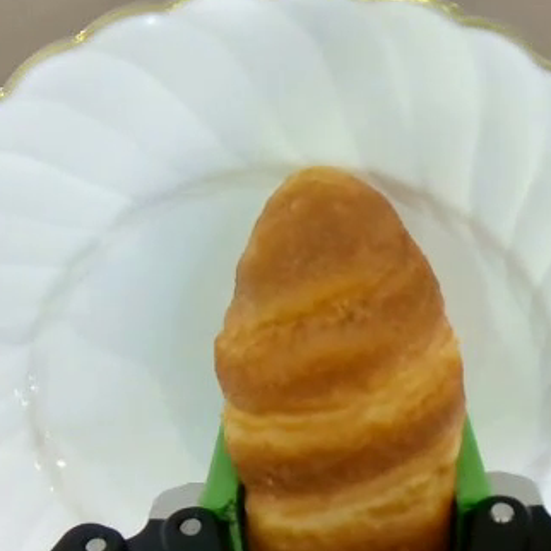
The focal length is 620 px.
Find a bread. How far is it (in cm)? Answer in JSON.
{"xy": [337, 360], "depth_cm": 10.4}
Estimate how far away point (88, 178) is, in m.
0.127
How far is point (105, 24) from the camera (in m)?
0.124
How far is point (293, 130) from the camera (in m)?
0.123
